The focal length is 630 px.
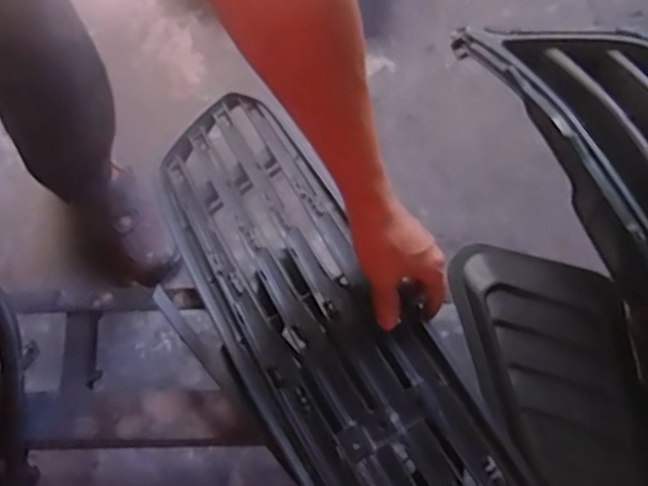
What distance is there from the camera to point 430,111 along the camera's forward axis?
1.12 meters

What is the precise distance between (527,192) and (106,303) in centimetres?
70.4

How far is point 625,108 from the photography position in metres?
0.60

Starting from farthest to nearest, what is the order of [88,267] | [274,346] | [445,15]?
[445,15]
[88,267]
[274,346]

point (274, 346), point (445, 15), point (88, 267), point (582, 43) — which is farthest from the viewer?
point (445, 15)

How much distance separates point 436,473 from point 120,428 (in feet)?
1.06

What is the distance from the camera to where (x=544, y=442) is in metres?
0.59

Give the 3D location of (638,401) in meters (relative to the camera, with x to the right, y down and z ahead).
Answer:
(0.302, 0.153, 0.596)

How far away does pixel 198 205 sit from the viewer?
25.63 inches

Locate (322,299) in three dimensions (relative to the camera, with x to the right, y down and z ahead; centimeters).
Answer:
(-0.2, 5.4, 60.1)

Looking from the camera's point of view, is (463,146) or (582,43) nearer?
(582,43)

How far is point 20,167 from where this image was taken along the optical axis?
1117 millimetres

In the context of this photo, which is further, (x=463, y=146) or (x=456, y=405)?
(x=463, y=146)

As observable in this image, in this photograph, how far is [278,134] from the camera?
716mm

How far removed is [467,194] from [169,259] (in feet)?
1.68

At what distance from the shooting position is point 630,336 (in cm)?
61.5

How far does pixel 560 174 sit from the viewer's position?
1.04 m

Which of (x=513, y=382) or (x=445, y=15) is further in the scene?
(x=445, y=15)

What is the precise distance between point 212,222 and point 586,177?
36.1cm

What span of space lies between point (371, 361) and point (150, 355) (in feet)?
1.74

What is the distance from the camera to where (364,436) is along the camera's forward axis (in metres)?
0.55

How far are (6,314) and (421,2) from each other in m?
0.90

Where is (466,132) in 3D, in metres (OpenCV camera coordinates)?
(0.251, -0.193, 1.107)
